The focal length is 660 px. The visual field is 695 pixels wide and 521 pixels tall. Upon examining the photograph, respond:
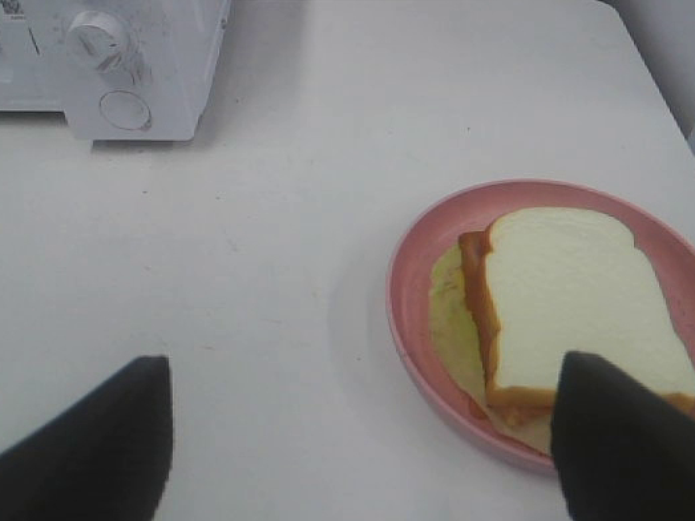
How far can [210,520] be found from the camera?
0.350 meters

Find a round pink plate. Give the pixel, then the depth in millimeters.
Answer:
[405, 270], 424 millimeters

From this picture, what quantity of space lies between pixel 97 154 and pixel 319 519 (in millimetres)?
341

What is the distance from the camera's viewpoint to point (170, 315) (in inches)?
17.02

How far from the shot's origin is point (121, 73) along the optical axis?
0.472 m

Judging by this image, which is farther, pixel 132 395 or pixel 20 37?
pixel 20 37

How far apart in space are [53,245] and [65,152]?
10.2cm

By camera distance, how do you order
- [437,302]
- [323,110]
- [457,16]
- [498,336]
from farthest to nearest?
1. [457,16]
2. [323,110]
3. [437,302]
4. [498,336]

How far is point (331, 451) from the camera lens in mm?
371

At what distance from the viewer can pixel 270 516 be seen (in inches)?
13.76

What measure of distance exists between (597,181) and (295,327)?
0.262m

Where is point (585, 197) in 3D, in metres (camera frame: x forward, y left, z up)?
(0.446, -0.161, 0.043)

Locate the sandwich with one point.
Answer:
[577, 303]

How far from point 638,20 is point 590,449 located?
68.0 cm

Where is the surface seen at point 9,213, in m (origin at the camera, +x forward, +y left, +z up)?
(0.495, 0.246, 0.035)

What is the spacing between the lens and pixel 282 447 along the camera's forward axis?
1.226 ft

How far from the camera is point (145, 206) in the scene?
49.8 centimetres

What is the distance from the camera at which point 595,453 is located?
0.105 meters

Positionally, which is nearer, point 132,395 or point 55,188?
point 132,395
